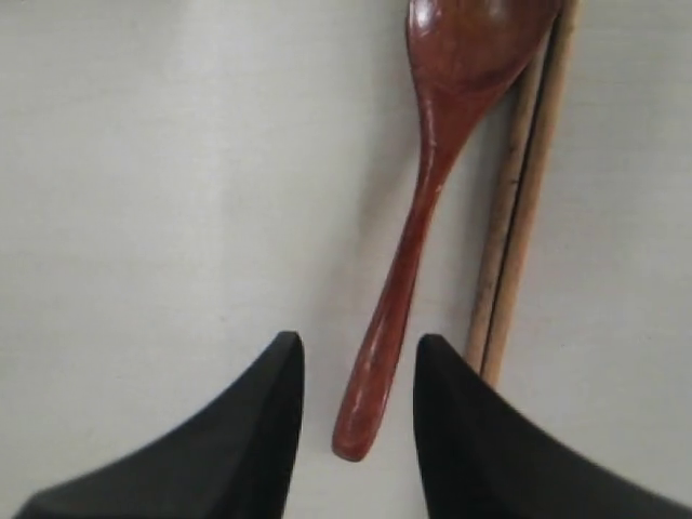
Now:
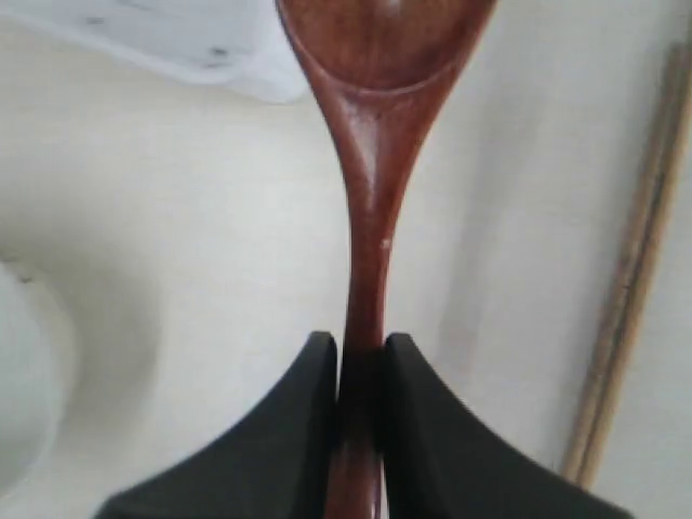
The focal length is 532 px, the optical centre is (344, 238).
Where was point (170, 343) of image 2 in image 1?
out of view
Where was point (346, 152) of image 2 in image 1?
moved
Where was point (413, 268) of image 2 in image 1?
[228, 210]
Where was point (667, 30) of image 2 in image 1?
out of view
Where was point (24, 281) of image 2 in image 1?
out of view
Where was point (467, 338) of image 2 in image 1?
[316, 283]
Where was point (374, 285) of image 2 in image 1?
moved
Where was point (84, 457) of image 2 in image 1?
out of view
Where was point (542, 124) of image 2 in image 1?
out of view
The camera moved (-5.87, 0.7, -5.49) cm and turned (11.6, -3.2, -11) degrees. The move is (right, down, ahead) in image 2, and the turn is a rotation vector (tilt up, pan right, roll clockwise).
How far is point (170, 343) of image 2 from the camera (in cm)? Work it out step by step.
Same point in image 1: out of view, so can't triangulate
Estimated depth ≈ 24.7 cm
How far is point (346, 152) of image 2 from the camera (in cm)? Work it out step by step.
Same point in image 1: it moved, so can't triangulate
Estimated depth ≈ 10.1 cm
